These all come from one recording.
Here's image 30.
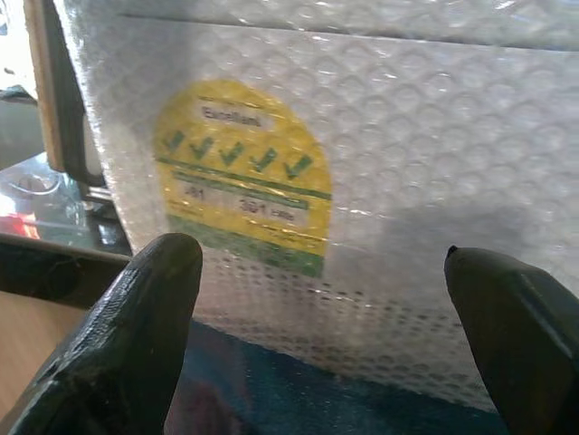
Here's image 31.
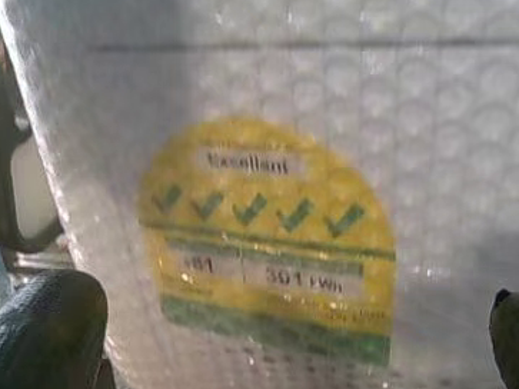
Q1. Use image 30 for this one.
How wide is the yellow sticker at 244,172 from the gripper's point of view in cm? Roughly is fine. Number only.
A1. 8

